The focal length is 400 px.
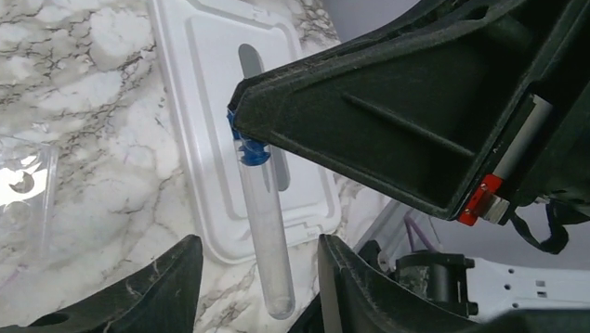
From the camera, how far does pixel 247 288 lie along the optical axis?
38.9 centimetres

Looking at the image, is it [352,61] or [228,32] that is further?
[228,32]

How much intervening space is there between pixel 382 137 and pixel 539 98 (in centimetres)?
5.1

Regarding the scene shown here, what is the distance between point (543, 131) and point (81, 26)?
1.115ft

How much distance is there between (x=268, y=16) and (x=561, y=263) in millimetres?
591

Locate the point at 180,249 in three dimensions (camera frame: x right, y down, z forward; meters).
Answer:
(-0.035, 0.026, 0.121)

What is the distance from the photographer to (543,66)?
5.09 inches

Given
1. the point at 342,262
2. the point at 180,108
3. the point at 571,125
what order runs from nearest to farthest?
the point at 342,262 < the point at 571,125 < the point at 180,108

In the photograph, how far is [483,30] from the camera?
12.9 centimetres

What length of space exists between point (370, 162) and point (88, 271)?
238 mm

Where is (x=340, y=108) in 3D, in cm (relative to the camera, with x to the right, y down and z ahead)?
(1.5, -1.9, 13.5)

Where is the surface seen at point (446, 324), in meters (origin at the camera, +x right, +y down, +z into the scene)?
(0.025, 0.027, 0.066)

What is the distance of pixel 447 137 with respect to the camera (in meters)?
0.143

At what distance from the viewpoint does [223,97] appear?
41.3cm

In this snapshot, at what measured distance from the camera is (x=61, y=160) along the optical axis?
0.290 metres

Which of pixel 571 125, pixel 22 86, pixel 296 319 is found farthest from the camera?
pixel 296 319

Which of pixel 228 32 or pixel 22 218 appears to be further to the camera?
pixel 228 32

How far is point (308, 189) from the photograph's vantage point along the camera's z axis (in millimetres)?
479

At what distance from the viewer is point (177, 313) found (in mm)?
107

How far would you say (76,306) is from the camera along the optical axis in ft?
0.261

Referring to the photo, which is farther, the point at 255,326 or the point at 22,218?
the point at 255,326

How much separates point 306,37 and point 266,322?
0.397m

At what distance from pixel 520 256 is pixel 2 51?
2.484 feet
